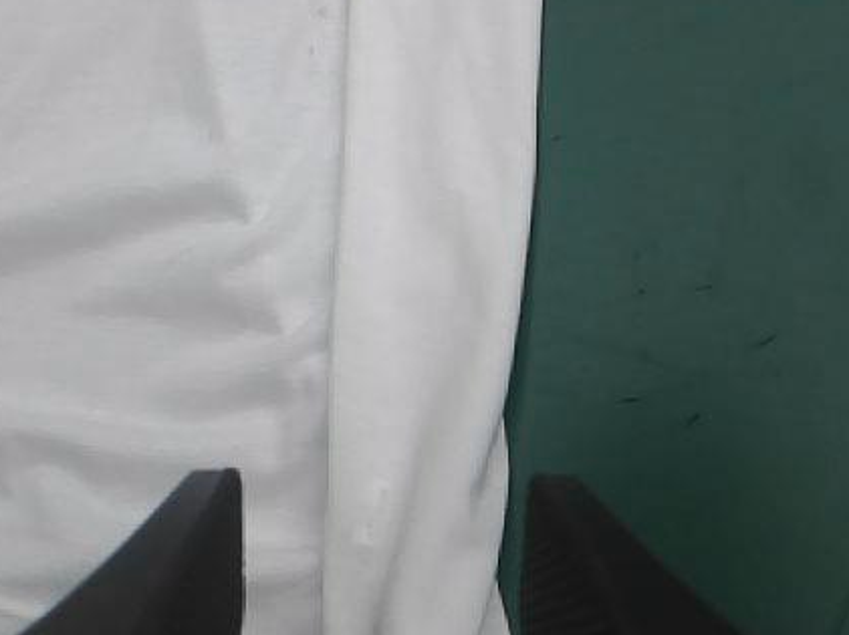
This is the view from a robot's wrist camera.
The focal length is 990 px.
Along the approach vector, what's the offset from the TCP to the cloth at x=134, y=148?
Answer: about 255 millimetres
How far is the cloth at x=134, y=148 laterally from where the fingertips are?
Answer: 88 millimetres to the left
